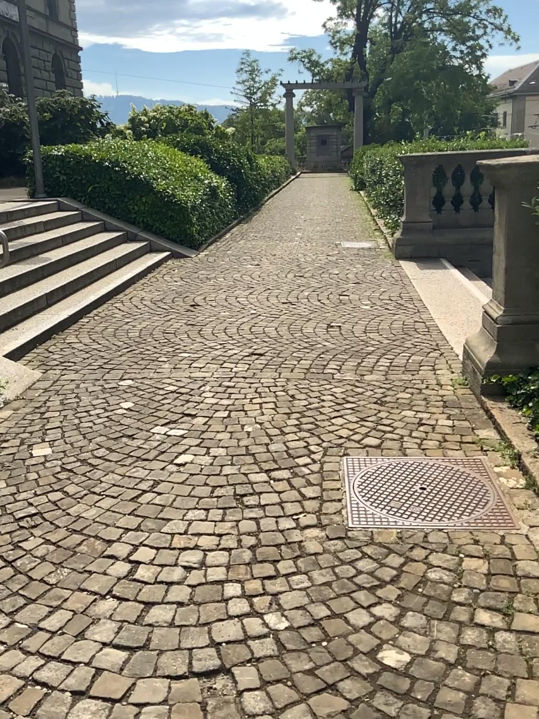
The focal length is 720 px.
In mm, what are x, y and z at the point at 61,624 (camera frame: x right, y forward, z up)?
(-672, 2359, -854)

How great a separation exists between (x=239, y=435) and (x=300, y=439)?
325 millimetres

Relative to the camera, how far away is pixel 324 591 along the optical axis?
2.53 meters

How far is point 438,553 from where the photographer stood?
2.73 metres

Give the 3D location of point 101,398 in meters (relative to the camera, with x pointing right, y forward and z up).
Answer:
(-1.07, 4.57, -0.25)

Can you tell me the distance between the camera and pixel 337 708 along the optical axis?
2.01m

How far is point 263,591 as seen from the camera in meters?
2.54

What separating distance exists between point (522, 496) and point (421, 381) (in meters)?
1.47

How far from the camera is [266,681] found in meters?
2.11

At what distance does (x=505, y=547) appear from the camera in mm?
2751

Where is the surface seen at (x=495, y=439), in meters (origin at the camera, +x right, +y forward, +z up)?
(1.19, 3.79, -0.42)

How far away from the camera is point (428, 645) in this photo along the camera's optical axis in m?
2.26

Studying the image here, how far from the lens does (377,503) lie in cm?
310

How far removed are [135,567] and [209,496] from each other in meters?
0.59

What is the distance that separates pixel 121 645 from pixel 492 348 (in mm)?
2980

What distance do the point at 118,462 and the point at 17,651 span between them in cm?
137

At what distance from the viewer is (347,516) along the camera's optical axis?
9.83 ft
